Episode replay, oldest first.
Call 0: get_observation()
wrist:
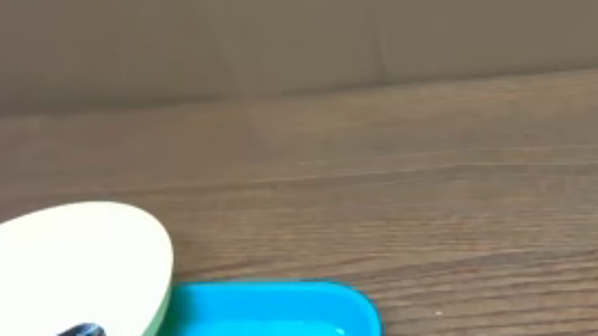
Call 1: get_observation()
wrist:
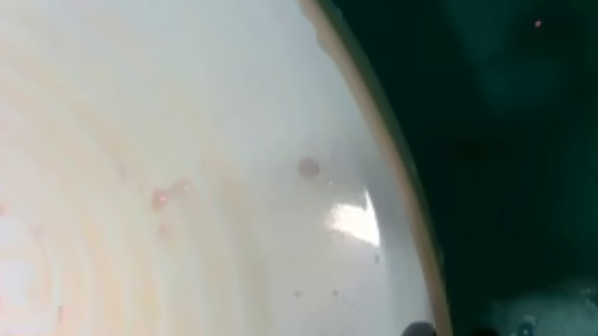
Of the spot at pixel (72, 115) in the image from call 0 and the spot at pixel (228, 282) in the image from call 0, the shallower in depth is the spot at pixel (228, 282) in the image from call 0.
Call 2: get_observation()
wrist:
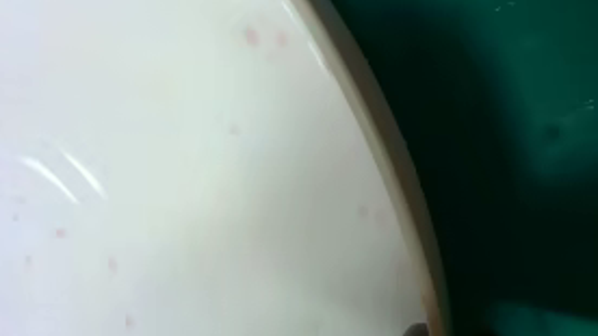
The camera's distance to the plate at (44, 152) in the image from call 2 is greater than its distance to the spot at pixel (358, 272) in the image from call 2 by 1 inch.
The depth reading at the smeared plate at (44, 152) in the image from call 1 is 5 inches.
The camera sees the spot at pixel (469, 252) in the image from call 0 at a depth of 16 inches.
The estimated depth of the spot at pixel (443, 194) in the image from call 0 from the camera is 18 inches.
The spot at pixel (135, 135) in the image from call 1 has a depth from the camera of 5 inches.
